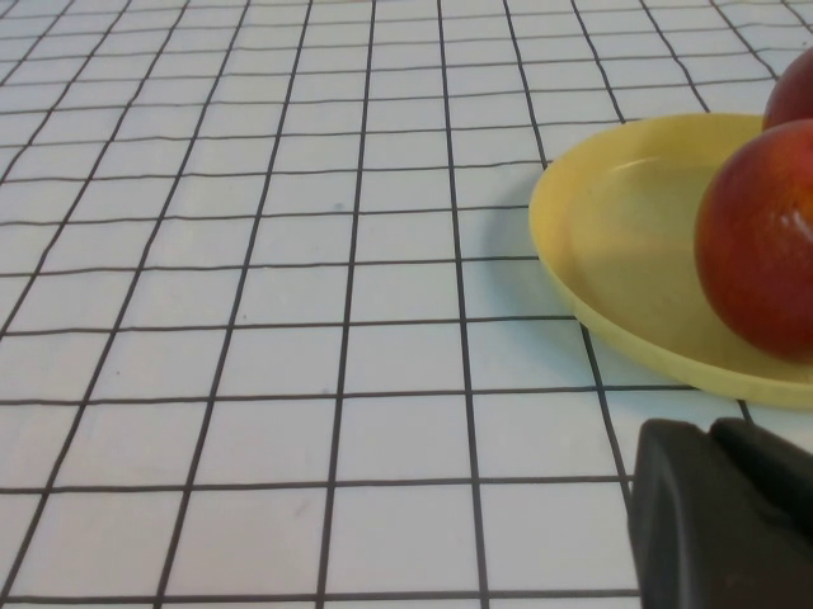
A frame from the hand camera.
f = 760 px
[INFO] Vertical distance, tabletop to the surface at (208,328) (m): 0.000
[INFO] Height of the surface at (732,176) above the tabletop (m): 0.064
